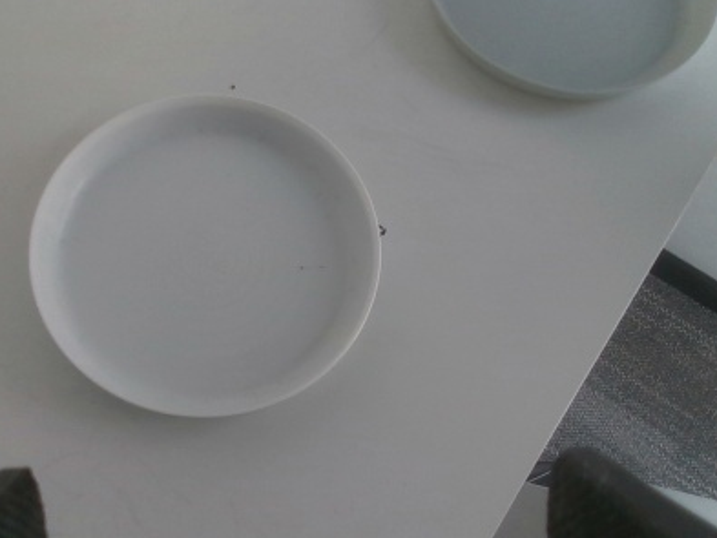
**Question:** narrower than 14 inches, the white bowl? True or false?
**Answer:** True.

